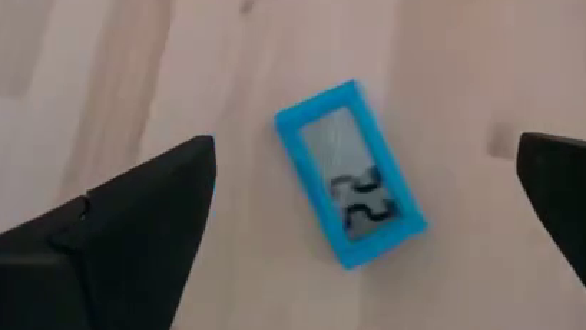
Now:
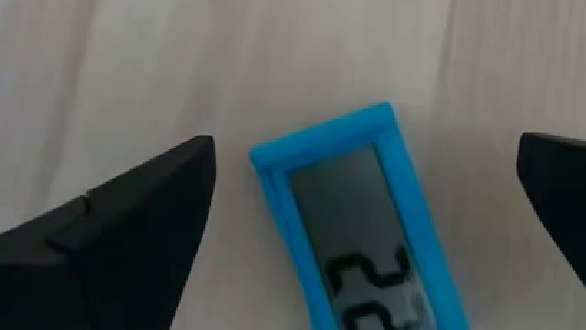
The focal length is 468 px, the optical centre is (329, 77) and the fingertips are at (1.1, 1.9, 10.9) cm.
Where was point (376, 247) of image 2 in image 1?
[356, 169]
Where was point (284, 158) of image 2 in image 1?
[295, 118]
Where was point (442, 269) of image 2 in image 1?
[398, 179]
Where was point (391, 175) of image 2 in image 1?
[361, 124]
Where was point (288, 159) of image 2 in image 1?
[297, 119]
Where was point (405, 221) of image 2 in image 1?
[374, 151]
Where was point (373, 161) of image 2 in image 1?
[349, 116]
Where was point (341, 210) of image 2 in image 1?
[334, 148]
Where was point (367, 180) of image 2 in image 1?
[346, 128]
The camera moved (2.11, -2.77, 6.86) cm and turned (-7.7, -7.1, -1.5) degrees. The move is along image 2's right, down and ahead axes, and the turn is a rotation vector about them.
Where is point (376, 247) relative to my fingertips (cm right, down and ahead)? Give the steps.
Same point in image 1: (356, 169)
Lens distortion: small
With the camera's turn undone = (356, 169) rotated by (7.7, 7.1, 1.5) degrees = (412, 107)
Shift in y = 107 - 247 = -140 px
Pixels from centre = 107 - 77 = 30 px
Depth = (focal length * move down - pixels from centre * move ahead) / shift = (468 * (-2.77) - 30 * 6.86) / (-140) = (-1296.36 - 205.8) / (-140) = -1502.16 / (-140) = 10.7 cm
Right of the camera = (x - centre x) * depth / focal length = (376 - 329) * 10.7 / 468 = 1.1 cm
Down from the camera = (y - centre y) * depth / focal length = (247 - 77) * 10.7 / 468 = 3.9 cm
Offset = (right, down, depth) - fingertips = (1.1, 3.9, 10.7) - (1.1, 1.9, 10.9) = (0.0, 2.0, -0.2) cm
If I closed now, would that point be between the fingertips? no
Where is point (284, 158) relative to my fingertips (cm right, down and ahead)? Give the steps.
Same point in image 1: (295, 118)
Lens distortion: small
With the camera's turn undone = (295, 118) rotated by (7.7, 7.1, 1.5) degrees = (353, 55)
Shift in y = 55 - 158 = -103 px
Pixels from centre = 55 - 77 = -22 px
Depth = (focal length * move down - pixels from centre * move ahead) / shift = (468 * (-2.77) - (-22) * 6.86) / (-103) = (-1296.36 - (-150.92)) / (-103) = -1145.44 / (-103) = 11.1 cm
Right of the camera = (x - centre x) * depth / focal length = (284 - 329) * 11.1 / 468 = -1.1 cm
Down from the camera = (y - centre y) * depth / focal length = (158 - 77) * 11.1 / 468 = 1.9 cm
Offset = (right, down, depth) - fingertips = (-1.1, 1.9, 11.1) - (1.1, 1.9, 10.9) = (-2.2, 0.0, 0.2) cm
If I closed now, would that point be between the fingertips? maybe
